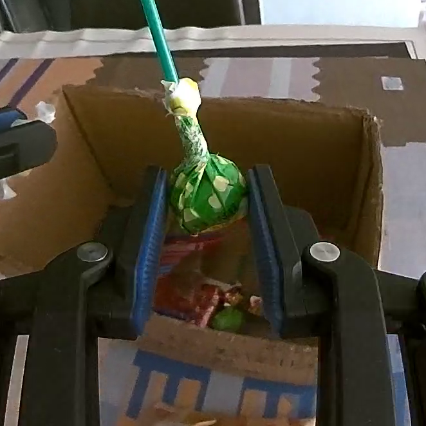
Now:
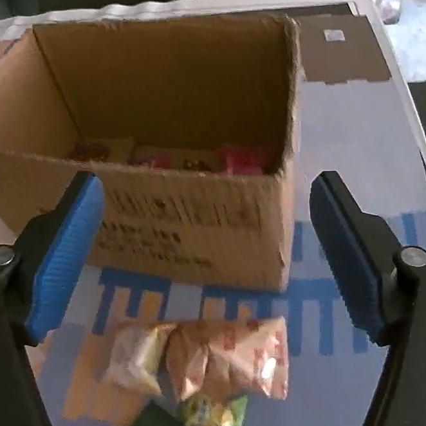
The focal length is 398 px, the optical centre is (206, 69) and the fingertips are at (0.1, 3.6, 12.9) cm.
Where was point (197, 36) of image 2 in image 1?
[260, 119]
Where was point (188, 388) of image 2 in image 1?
out of view
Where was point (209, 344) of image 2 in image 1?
out of view
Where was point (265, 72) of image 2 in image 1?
[336, 163]
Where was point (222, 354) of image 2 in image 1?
out of view
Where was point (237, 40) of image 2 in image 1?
[308, 130]
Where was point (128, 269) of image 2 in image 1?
[165, 355]
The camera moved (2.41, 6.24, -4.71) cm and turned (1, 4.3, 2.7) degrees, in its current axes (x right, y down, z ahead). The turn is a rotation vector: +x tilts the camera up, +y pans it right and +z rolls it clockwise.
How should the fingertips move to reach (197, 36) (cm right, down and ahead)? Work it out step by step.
In image 1: (260, 119)
Lens distortion: small
Corrected for the turn = (260, 119) rotated by (-1, -4.3, -2.7) degrees = (232, 124)
Parallax in y = 124 − 36 = 88 px
Pixels from centre = 124 − 69 = 55 px
Depth = (focal length × move down − pixels from centre × move ahead) ÷ parallax = (398 × 6.24 − 55 × (-4.71)) ÷ 88 = (2483.52 − (-259.05)) ÷ 88 = 2742.57 ÷ 88 = 31.2 cm
Right of the camera = (x − centre x) × depth ÷ focal length = (197 − 206) × 31.2 ÷ 398 = -0.7 cm
Down from the camera = (y − centre y) × depth ÷ focal length = (36 − 69) × 31.2 ÷ 398 = -2.6 cm
Offset = (right, down, depth) − fingertips = (-0.7, -2.6, 31.2) − (0.1, 3.6, 12.9) = (-0.8, -6.2, 18.3) cm
Between the fingers? no
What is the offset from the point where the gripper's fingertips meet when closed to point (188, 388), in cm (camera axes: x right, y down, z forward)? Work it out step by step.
In image 1: out of view, so can't triangulate
Estimated depth ≈ 18.5 cm
Right of the camera ≈ -1.1 cm
Down from the camera ≈ 19.5 cm
Offset = (right, down, depth) − fingertips = (-1.1, 19.5, 18.5) − (0.1, 3.6, 12.9) = (-1.2, 15.9, 5.6) cm
Between the fingers? no
